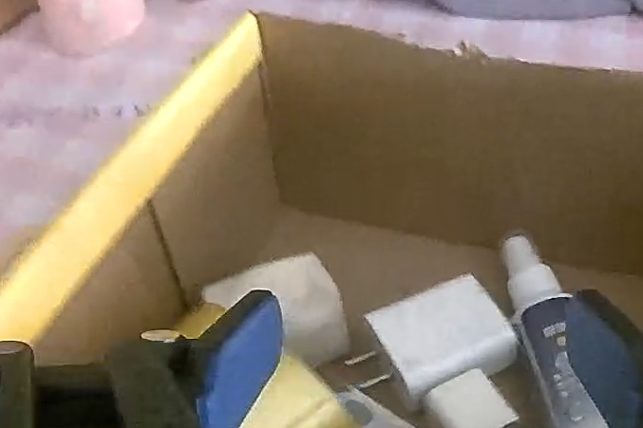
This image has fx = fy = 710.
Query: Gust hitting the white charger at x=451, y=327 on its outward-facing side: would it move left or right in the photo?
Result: left
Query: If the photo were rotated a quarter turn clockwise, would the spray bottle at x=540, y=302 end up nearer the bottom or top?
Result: bottom
